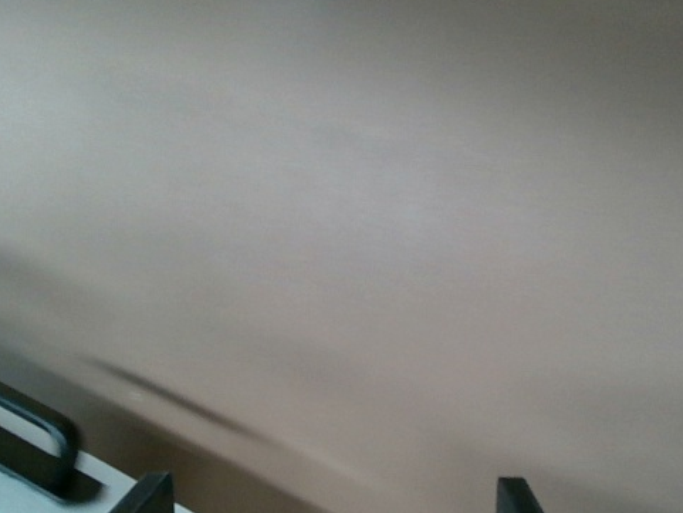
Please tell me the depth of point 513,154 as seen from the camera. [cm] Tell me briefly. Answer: Its depth is about 36.1 centimetres.
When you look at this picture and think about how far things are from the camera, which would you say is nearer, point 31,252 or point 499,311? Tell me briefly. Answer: Point 499,311 is closer.
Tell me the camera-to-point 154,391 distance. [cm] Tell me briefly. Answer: Looks like 45.8 centimetres.
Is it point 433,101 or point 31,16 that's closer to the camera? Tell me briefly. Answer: Point 433,101, it seems.
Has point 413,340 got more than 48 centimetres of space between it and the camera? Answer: No.
